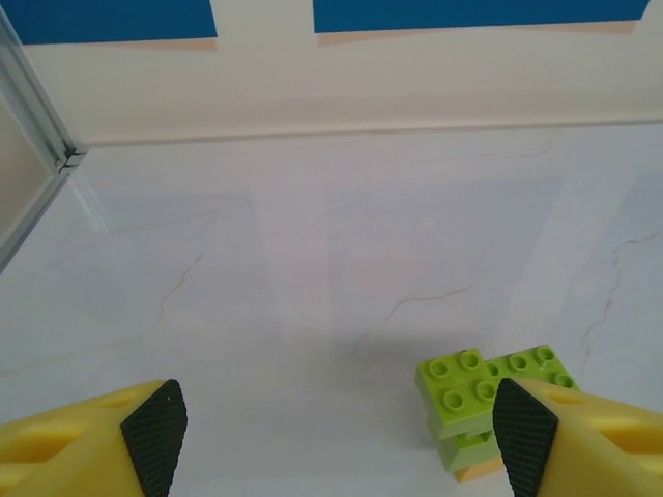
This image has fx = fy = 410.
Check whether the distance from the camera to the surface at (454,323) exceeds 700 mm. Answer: No
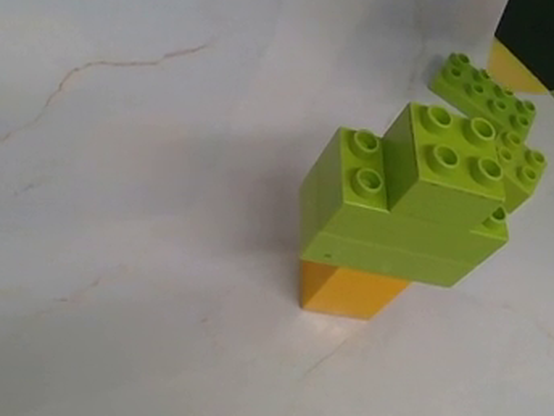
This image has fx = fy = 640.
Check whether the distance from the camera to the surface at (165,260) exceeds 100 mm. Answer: Yes
